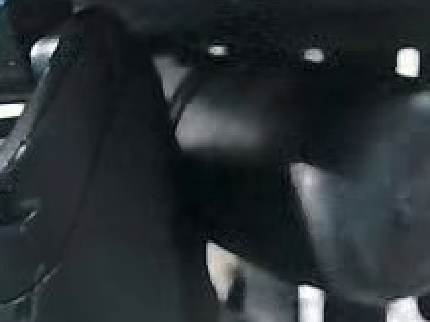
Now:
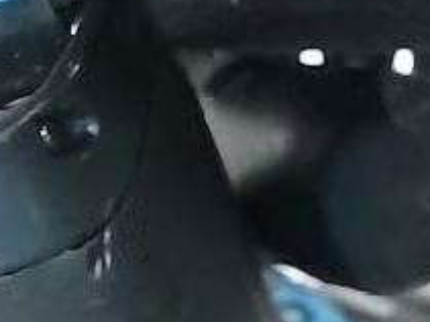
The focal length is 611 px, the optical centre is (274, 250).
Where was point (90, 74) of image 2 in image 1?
on the gripper
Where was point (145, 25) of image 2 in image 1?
on the gripper
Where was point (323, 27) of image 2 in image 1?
on the gripper
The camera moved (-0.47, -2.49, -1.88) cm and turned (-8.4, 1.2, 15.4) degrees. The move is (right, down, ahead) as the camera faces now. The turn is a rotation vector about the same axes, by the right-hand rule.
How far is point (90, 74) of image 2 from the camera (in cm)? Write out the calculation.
In image 1: it moves with the camera, so can't triangulate
Estimated depth ≈ 5.6 cm
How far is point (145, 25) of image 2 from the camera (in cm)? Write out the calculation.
In image 1: it moves with the camera, so can't triangulate
Estimated depth ≈ 6.1 cm
